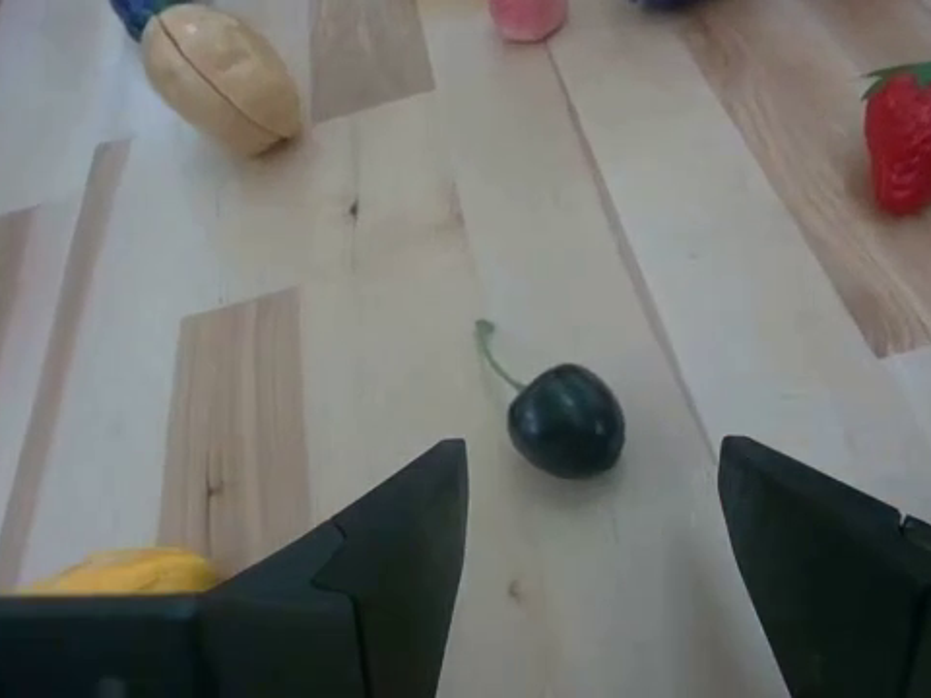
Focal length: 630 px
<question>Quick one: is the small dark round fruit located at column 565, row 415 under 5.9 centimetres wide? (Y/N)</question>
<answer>Y</answer>
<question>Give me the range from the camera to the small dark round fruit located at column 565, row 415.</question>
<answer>13.0 centimetres</answer>
